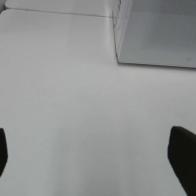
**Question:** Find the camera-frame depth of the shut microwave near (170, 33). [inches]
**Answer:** 17.8 in

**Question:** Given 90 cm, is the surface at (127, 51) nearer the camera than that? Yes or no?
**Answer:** yes

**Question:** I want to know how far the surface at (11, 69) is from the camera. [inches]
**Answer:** 18.9 in

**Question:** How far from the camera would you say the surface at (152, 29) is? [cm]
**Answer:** 44.5 cm

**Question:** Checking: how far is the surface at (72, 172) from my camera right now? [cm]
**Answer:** 34.0 cm

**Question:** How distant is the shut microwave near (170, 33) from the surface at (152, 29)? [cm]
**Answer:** 4.2 cm

